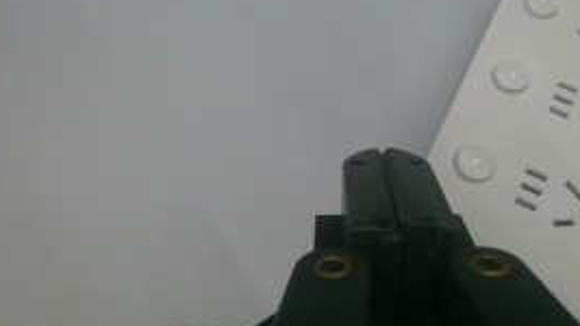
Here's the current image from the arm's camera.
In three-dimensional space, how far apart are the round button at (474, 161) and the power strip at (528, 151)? Around 2.2 cm, point to point.
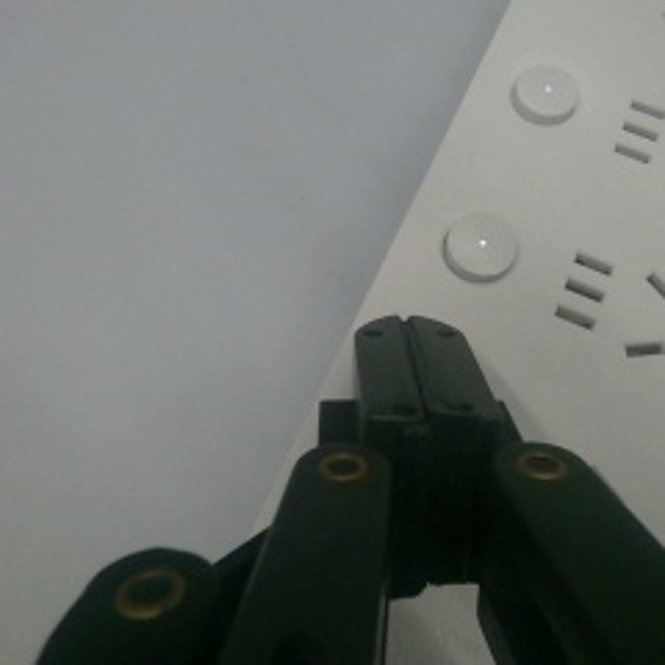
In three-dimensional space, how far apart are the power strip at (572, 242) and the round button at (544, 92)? Around 3.6 cm, point to point.
